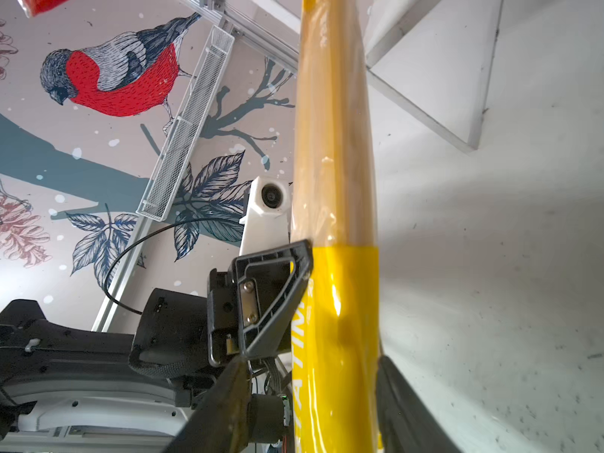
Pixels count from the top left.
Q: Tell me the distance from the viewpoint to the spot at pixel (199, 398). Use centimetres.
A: 27.0 centimetres
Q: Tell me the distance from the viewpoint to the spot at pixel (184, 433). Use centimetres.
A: 6.3 centimetres
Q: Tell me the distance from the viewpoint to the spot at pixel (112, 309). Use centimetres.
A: 61.0 centimetres
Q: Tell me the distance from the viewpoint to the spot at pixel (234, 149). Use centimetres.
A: 72.8 centimetres
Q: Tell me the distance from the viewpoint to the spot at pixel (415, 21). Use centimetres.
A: 16.9 centimetres
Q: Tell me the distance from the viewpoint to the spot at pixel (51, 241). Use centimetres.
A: 59.4 centimetres
